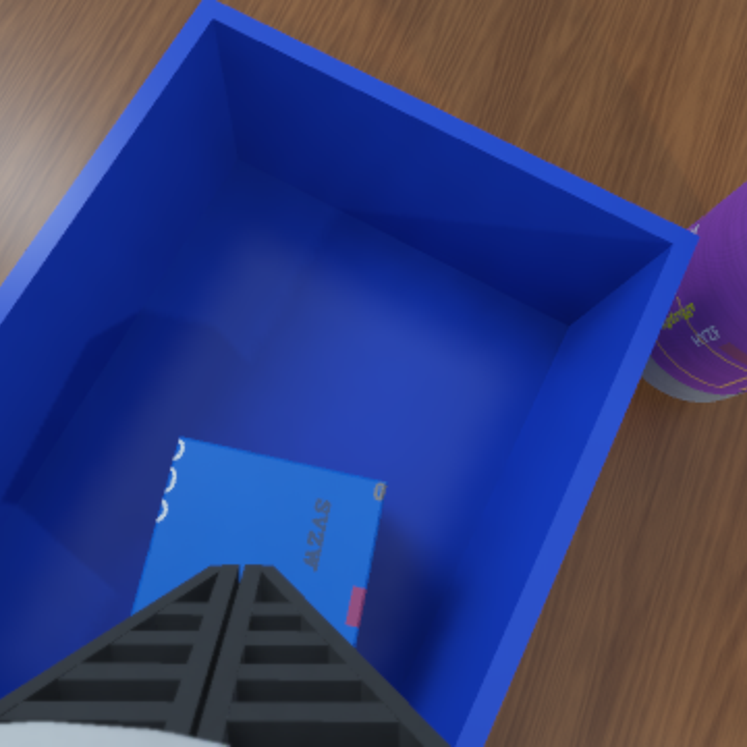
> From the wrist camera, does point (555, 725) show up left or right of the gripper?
In this image, point (555, 725) sits on the gripper's right.
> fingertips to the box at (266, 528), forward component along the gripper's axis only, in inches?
The along-axis distance from the fingertips to the box at (266, 528) works out to 2.8 inches.
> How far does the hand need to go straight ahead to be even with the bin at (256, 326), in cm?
Ignoring sideways offset, the bin at (256, 326) is ahead of the fingertips along the approach axis by 16.0 centimeters.
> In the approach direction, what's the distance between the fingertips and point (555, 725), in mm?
In the pointing direction, the distance still to close between the jaws and point (555, 725) is 99 millimeters.
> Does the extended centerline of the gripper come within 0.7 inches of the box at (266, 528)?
no
